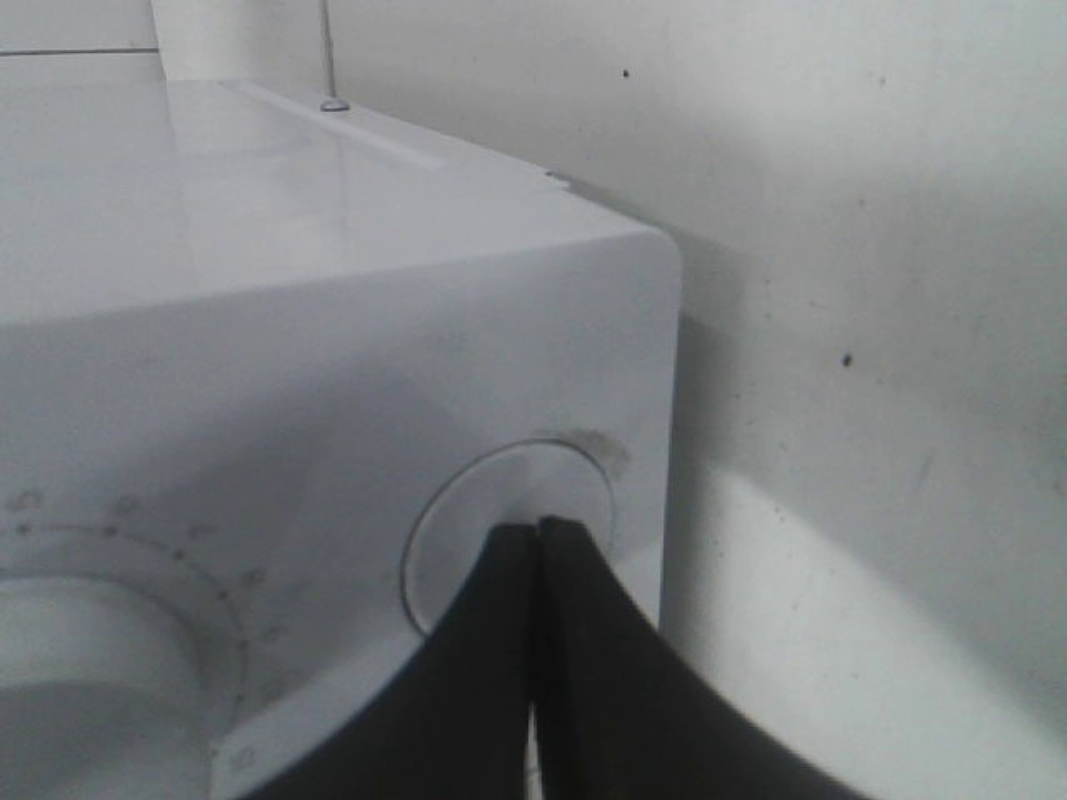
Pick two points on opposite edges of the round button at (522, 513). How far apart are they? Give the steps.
True span ≈ 3.4 cm
Edge pixels: (402, 568), (606, 476)
Apparent span = √((606 - 402)² + (568 - 476)²) = 224 px
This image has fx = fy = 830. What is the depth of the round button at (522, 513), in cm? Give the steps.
Distance = focal length · true span / apparent span = 830 · 3.4 / 224 = 12.6 cm
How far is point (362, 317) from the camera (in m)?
0.105
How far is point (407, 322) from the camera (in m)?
0.108
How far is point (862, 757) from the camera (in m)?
0.134
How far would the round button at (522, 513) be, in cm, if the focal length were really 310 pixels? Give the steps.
Distance = focal length · true span / apparent span = 310 · 3.4 / 224 = 4.7 cm
